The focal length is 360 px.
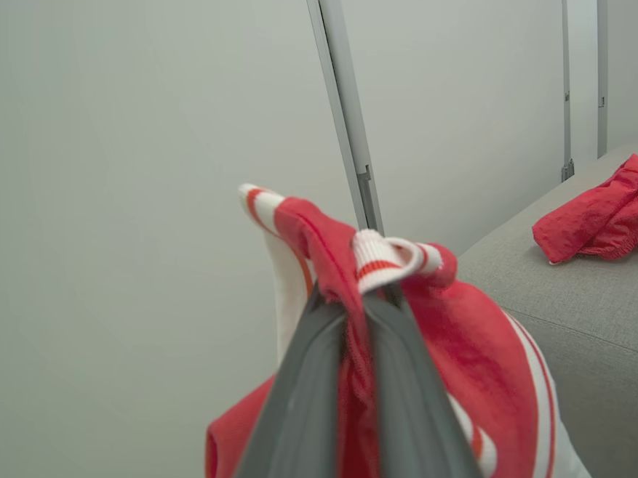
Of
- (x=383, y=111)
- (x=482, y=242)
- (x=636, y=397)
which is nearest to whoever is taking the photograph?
(x=636, y=397)

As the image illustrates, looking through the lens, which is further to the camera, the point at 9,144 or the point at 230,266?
the point at 230,266

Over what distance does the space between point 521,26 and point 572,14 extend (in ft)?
1.073

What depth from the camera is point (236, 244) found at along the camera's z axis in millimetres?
614

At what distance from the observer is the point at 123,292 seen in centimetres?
53.0

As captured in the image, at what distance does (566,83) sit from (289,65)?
4.056ft

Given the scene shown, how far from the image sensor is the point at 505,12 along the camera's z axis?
0.958 m

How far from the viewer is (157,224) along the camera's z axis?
54.2cm

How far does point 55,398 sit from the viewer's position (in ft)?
1.649

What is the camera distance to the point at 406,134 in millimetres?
810

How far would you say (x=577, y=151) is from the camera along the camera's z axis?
1.351 m

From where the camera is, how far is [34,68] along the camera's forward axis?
43.9 cm

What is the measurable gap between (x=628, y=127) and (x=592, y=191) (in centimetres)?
109.2

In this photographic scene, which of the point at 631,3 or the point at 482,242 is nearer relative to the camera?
the point at 482,242

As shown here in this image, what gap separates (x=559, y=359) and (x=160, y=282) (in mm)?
549

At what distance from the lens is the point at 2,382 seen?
46.7 cm

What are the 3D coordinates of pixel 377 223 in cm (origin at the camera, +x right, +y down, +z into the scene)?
(13.2, -3.6, 80.2)

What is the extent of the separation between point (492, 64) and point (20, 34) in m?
1.028

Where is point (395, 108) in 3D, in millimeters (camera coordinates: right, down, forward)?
(170, -293, 778)

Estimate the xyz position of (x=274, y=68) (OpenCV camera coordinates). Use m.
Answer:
(-0.074, -0.288, 0.605)

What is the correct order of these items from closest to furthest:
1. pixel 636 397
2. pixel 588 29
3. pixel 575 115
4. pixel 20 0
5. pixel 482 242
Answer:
pixel 636 397 → pixel 20 0 → pixel 482 242 → pixel 588 29 → pixel 575 115

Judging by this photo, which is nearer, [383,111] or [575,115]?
[383,111]

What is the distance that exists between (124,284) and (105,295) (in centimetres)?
2.6
